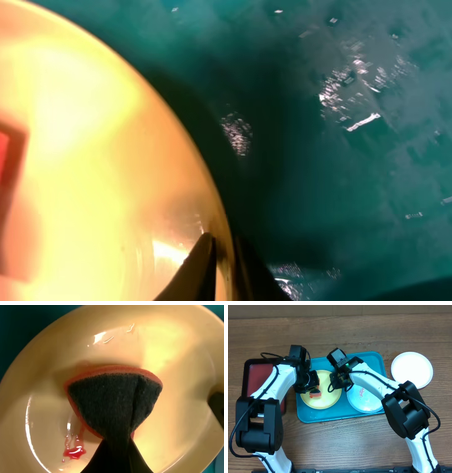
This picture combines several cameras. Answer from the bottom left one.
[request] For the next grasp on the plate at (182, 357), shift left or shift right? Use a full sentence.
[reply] The lateral correction needed for the plate at (182, 357) is to the right.
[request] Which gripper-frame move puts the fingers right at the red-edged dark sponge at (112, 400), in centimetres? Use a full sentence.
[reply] The gripper-frame move from the fingertips to the red-edged dark sponge at (112, 400) is 0.2 centimetres left, 3.2 centimetres up and 0.2 centimetres back.
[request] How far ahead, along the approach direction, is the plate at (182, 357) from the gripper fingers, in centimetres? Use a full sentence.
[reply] The plate at (182, 357) lies ahead of the gripper tips, along the gripper axis, by 4.5 centimetres.
